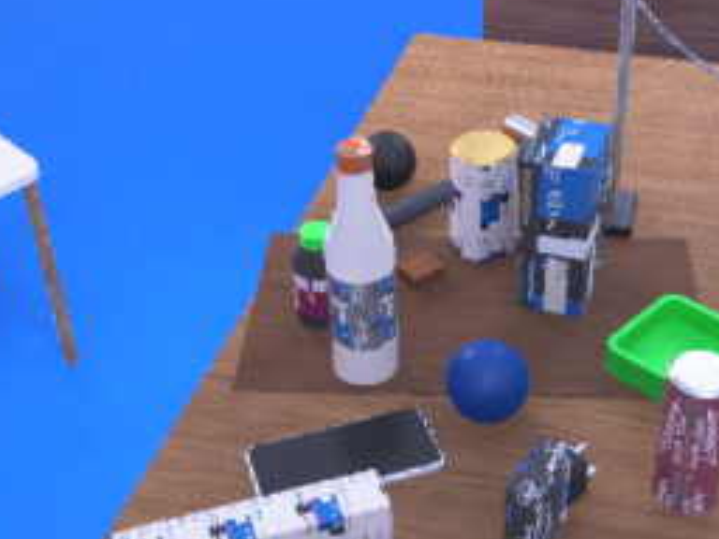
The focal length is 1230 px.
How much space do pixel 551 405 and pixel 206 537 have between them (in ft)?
1.112

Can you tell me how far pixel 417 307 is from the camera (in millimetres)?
1205

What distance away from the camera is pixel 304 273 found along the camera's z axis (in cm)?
114.9

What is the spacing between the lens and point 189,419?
109.1 centimetres

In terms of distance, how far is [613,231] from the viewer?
1.281 metres

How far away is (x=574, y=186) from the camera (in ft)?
3.597

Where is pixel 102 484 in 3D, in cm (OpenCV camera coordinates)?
(-46.4, 38.9, 224.3)

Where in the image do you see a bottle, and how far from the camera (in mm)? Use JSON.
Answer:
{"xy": [313, 276], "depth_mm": 1147}

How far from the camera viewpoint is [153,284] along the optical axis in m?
2.727

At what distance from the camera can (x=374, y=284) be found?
105.2 centimetres

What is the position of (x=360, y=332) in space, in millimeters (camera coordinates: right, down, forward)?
(2, 55, 1079)

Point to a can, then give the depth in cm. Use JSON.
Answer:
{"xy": [695, 430], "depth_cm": 91.2}

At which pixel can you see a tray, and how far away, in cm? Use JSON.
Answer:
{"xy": [683, 332], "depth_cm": 114.9}

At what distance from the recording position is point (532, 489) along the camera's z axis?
35.00 inches

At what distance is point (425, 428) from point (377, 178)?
14.71 inches
